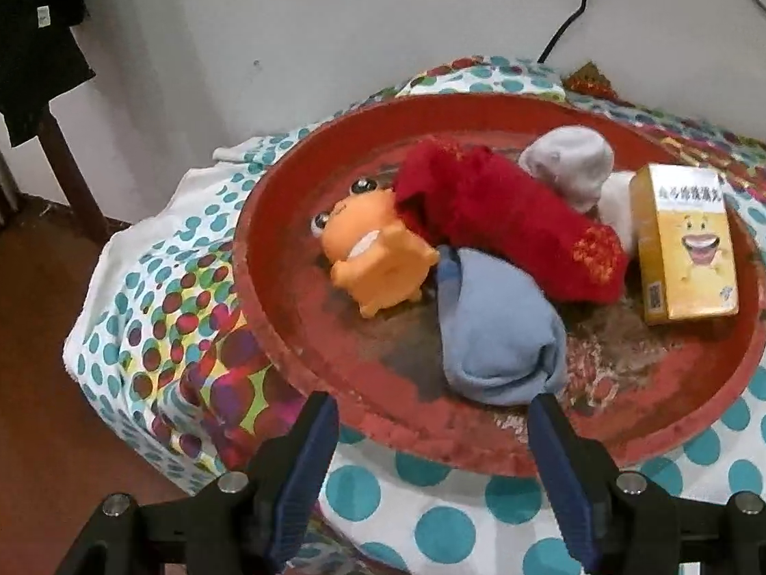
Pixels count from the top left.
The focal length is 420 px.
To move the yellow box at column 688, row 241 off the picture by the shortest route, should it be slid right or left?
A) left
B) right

B) right

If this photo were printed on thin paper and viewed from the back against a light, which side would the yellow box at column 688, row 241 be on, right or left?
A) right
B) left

B) left

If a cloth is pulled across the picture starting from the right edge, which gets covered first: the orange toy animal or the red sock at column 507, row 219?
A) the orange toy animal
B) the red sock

B) the red sock

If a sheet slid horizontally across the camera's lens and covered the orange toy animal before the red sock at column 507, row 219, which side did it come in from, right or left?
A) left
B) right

A) left

